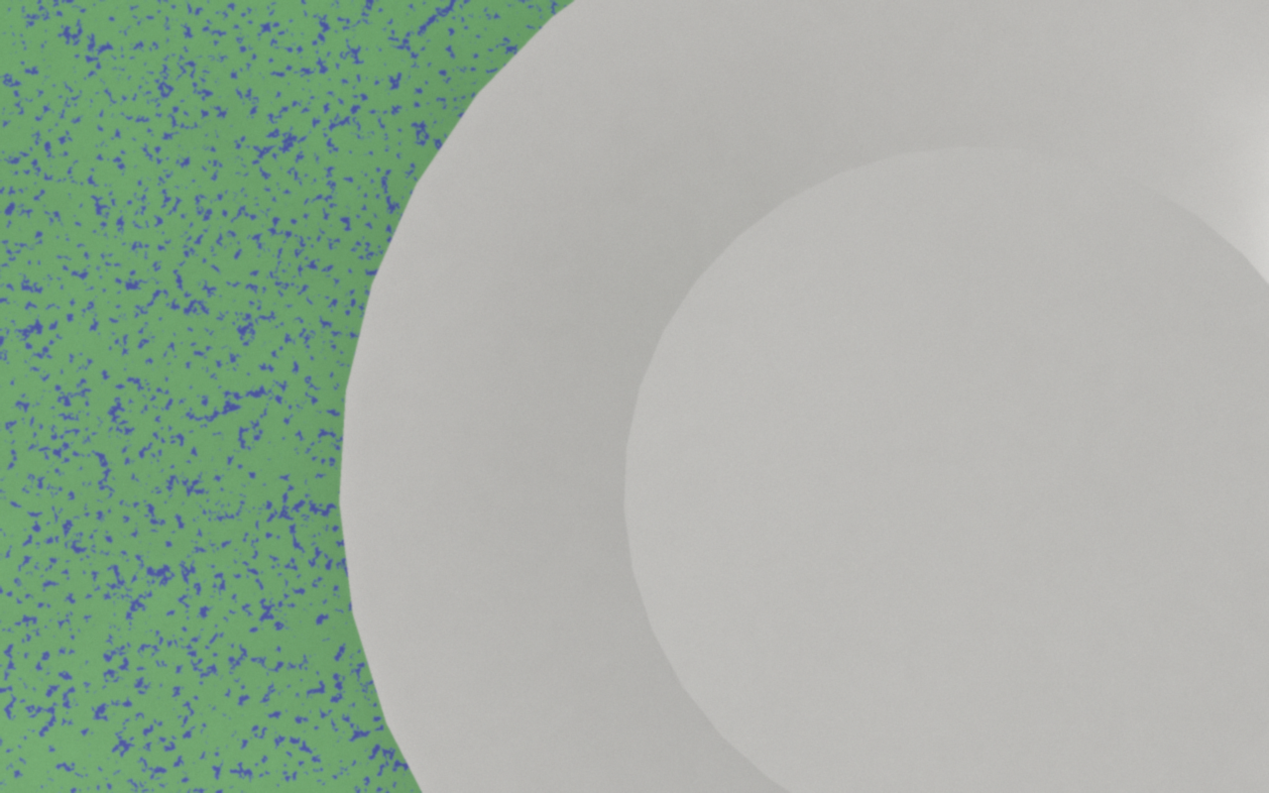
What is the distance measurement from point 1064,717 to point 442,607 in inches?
3.49

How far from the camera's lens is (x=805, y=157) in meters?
0.532

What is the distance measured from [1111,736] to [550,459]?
0.088m

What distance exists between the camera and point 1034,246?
53.0cm

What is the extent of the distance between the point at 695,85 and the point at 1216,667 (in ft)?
0.366

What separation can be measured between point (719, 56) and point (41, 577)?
12.3cm

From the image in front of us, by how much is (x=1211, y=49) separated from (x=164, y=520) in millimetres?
166

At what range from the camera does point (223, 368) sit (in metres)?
0.529

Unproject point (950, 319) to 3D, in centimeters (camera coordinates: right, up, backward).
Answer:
(4.6, 1.1, -52.7)

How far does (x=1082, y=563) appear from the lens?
51.8 cm

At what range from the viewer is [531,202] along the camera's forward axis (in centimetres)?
52.2

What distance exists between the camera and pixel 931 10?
53.1 cm

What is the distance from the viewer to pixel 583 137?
52.4 cm

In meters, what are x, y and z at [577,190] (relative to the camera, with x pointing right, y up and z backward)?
(-0.008, 0.029, -0.524)

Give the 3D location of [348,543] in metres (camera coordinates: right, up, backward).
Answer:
(-0.040, -0.020, -0.506)

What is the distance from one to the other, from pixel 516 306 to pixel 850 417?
5.0 cm

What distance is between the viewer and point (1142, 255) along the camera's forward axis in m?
0.530

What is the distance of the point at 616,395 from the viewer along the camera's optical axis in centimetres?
52.3
